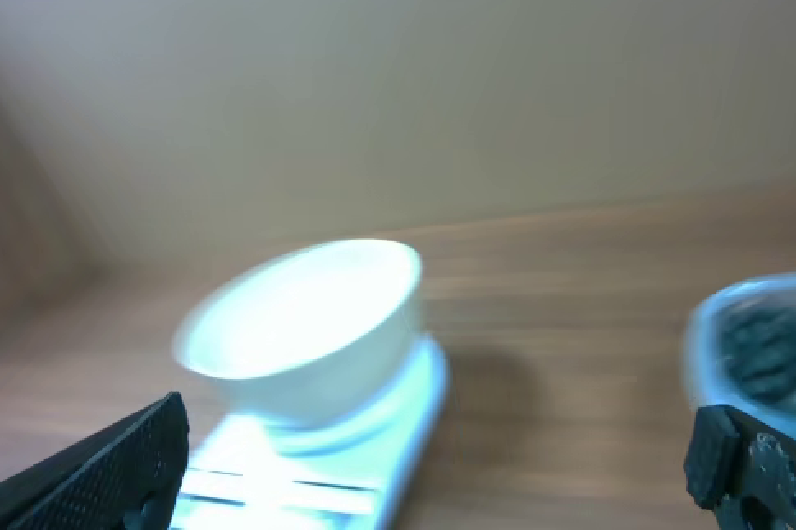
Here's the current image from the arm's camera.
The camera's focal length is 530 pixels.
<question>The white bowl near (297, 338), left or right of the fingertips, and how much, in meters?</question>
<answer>0.125 meters left</answer>
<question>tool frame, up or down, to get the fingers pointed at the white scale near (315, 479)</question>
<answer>down</answer>
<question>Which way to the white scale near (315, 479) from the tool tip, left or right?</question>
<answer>left</answer>
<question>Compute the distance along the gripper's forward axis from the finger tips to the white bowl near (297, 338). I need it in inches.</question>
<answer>approx. 11.4 inches</answer>
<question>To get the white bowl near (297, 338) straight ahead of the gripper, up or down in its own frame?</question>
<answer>down</answer>
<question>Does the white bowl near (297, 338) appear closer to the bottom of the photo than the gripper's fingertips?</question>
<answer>no</answer>
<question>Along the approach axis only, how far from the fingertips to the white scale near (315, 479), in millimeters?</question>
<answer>approx. 160 millimeters</answer>
